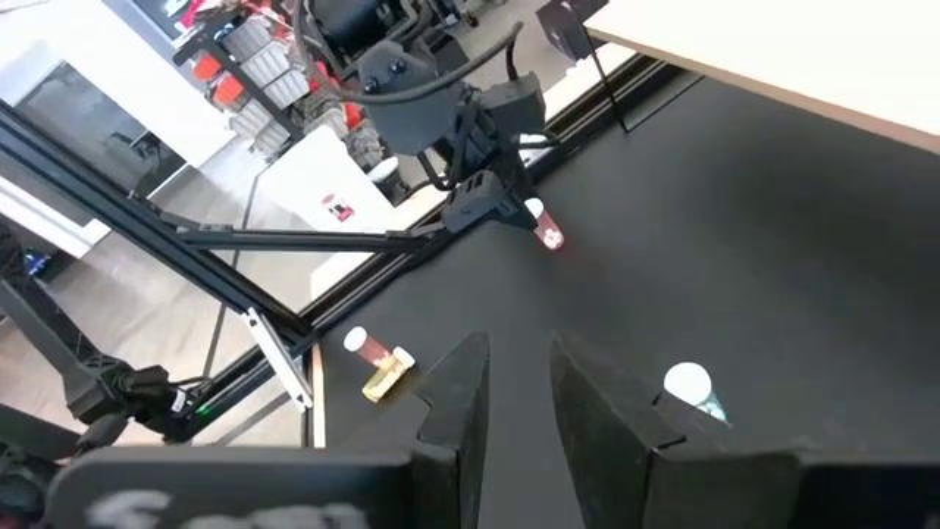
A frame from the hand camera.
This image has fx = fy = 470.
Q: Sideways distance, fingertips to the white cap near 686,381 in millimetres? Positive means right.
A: 123
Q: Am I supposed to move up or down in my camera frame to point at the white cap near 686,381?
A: down
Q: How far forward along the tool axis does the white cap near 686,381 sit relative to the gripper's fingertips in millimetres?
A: 154
